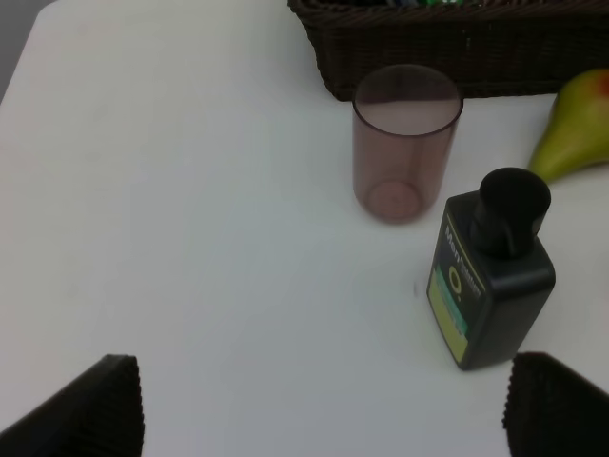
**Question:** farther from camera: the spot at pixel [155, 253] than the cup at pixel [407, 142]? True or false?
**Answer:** True

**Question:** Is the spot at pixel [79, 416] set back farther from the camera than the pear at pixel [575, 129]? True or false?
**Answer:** False

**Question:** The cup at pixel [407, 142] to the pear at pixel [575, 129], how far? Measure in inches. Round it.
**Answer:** 6

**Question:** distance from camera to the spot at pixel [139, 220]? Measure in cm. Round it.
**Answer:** 41

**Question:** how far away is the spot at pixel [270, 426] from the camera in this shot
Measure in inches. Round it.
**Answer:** 13

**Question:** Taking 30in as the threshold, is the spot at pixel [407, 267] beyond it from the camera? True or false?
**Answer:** False

